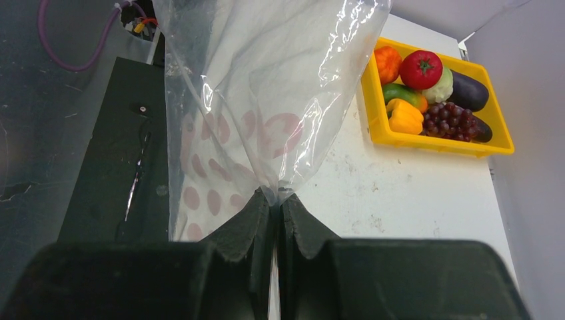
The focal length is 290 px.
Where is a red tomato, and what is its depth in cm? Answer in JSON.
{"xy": [420, 67], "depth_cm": 57.4}
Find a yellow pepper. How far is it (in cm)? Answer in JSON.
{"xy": [406, 118], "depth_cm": 56.2}
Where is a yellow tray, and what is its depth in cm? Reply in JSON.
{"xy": [383, 136], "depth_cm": 55.6}
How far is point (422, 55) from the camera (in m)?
0.58
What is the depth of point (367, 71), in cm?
61.7
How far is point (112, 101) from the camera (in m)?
0.43
